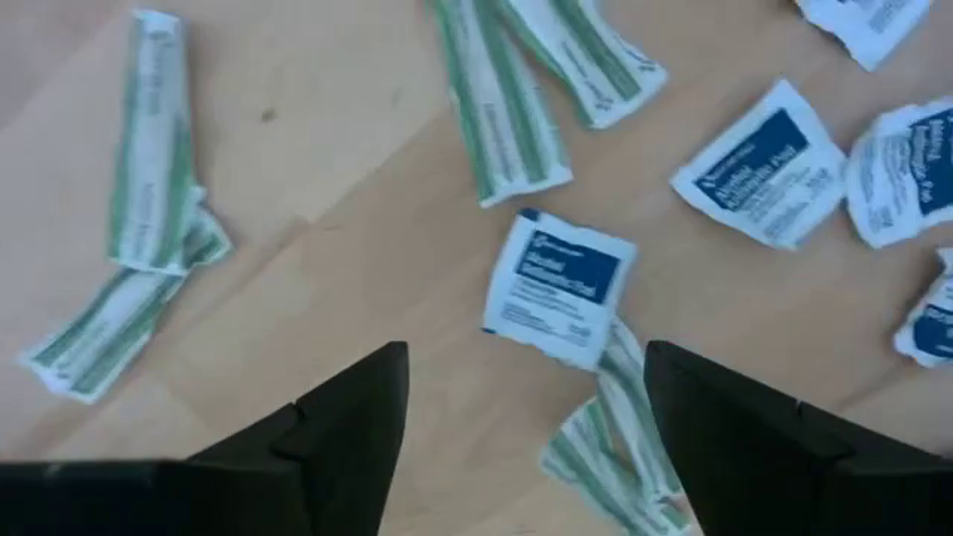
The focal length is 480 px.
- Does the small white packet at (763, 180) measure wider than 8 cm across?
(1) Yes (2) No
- 2
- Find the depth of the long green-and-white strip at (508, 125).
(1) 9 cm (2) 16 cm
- 2
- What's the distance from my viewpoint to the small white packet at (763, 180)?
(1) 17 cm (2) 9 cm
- 1
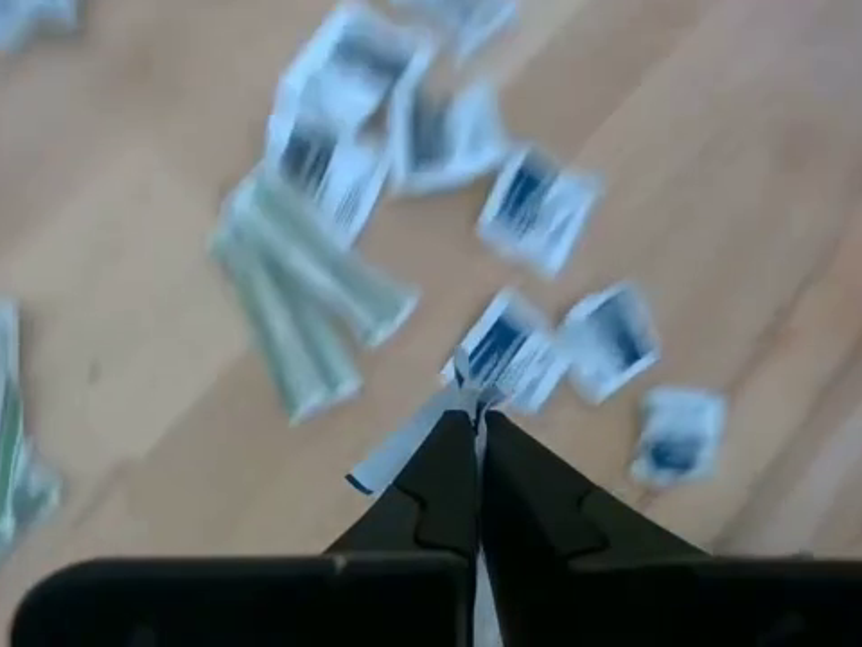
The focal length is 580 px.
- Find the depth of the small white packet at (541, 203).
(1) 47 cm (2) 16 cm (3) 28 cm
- 3
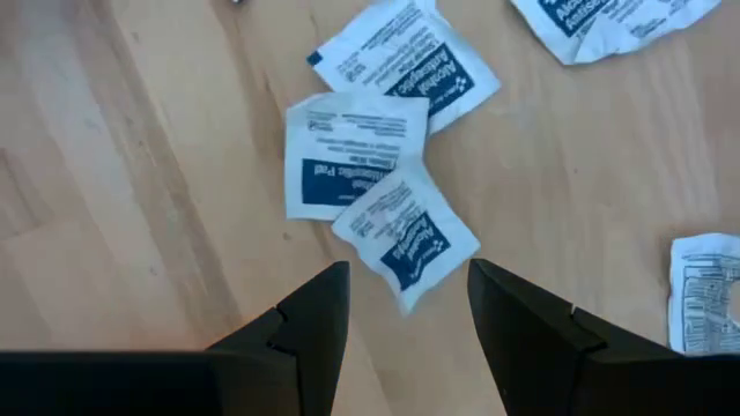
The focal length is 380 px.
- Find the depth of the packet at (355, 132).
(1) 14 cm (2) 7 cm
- 1
